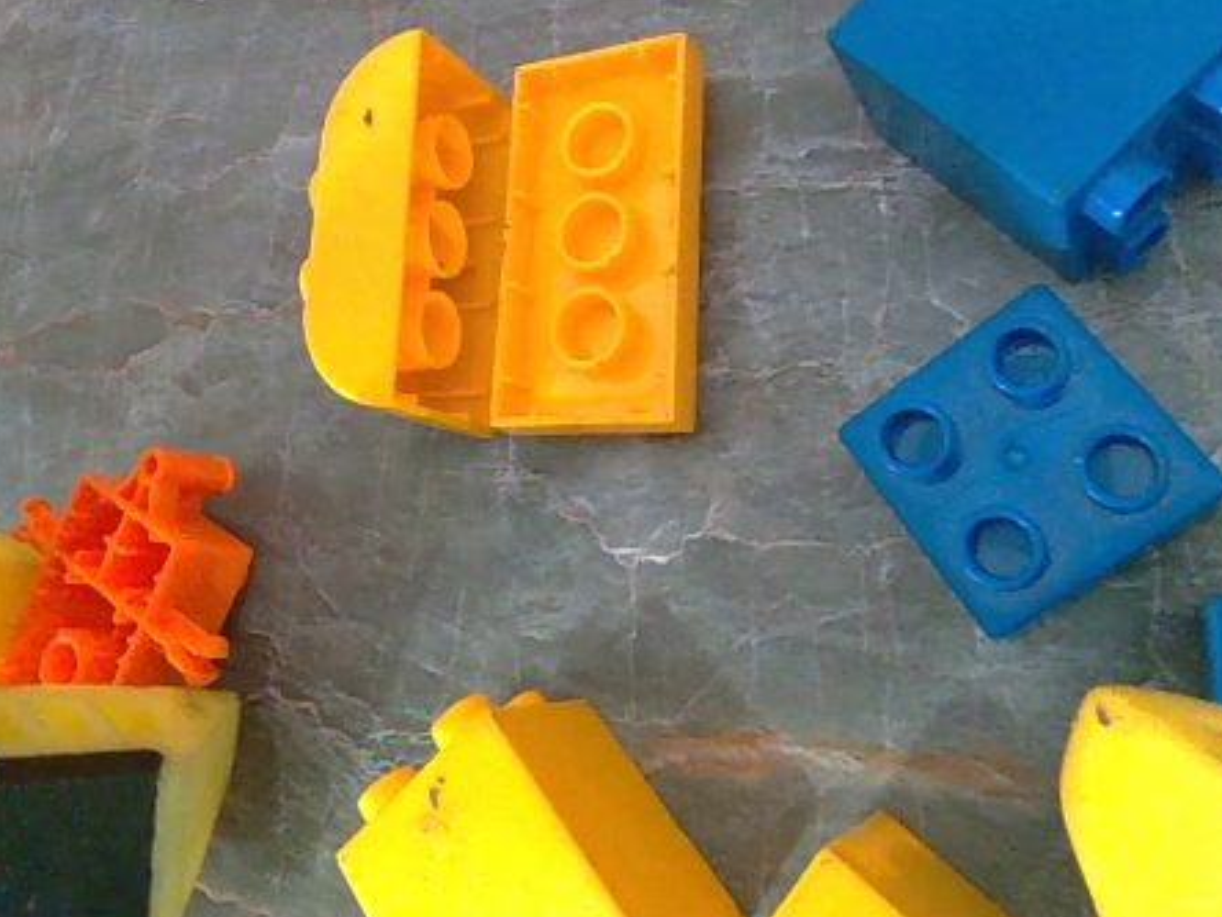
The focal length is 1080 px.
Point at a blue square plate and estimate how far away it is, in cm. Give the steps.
Position in the image: (1036, 458)
Endpoints: (952, 347), (1114, 569)
Size in pixels = √((1114 − 952)² + (569 − 347)²) = 275 px
Actual size ≈ 3.1 cm
Distance from the camera = focal length × actual size / size in pixels = 1080 × 3.1 / 275 = 12.2 cm
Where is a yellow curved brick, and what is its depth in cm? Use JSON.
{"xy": [378, 235], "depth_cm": 17.2}
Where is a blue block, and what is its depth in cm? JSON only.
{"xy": [1049, 56], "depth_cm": 12.6}
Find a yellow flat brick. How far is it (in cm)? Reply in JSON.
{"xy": [595, 235], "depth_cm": 17.7}
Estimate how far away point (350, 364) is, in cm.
16.8
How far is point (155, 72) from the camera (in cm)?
26.1
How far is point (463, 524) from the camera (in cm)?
18.7
